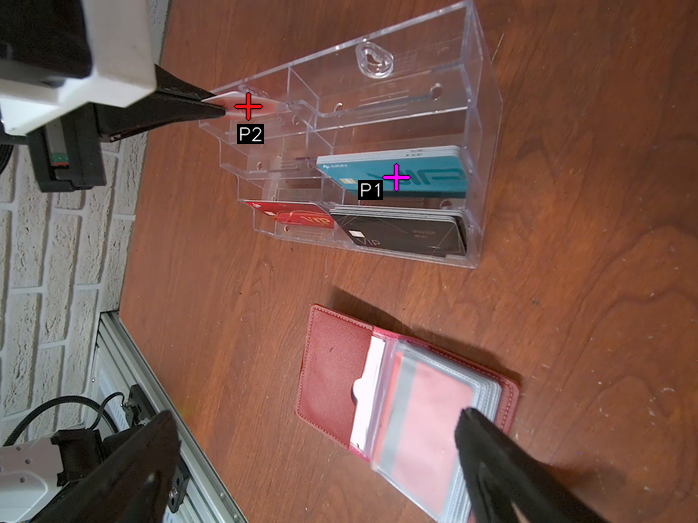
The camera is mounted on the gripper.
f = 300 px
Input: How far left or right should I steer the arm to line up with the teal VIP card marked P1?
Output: Roughly 2 inches to the right.
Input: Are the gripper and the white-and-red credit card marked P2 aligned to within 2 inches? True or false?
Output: false
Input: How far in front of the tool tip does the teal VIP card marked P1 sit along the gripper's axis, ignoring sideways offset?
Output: Something like 5 inches.
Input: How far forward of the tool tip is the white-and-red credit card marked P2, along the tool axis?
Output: 7 inches in the pointing direction.
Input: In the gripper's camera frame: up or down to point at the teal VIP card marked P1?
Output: Nudge it up.
